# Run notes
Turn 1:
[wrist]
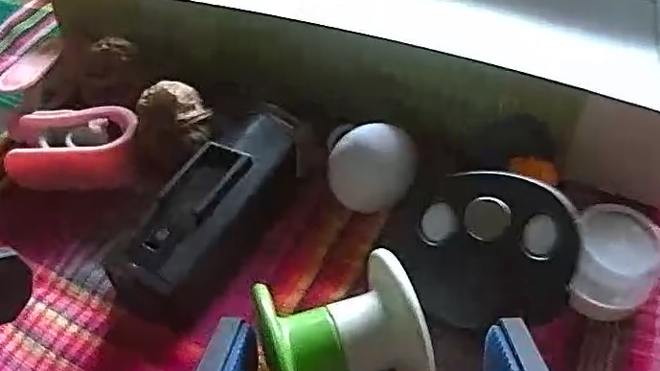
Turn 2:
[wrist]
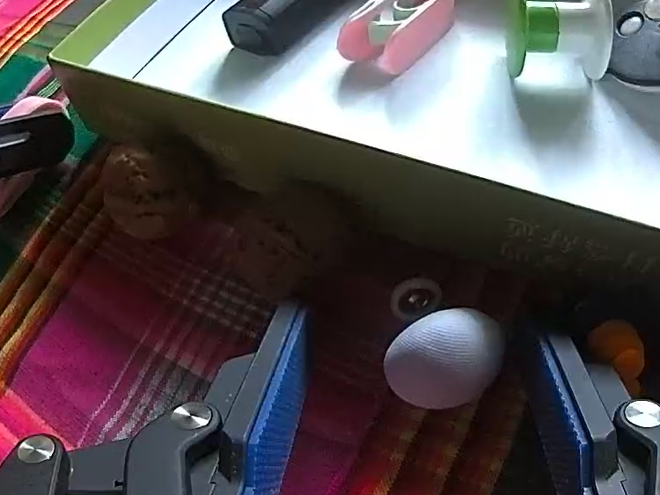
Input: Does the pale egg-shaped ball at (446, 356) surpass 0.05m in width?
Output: No.
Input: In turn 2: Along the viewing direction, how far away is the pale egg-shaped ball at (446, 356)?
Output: I'd say 0.101m.
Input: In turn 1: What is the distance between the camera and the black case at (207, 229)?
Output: The depth is 0.141m.
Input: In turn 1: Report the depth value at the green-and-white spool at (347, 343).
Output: The green-and-white spool at (347, 343) sits about 0.115m away.
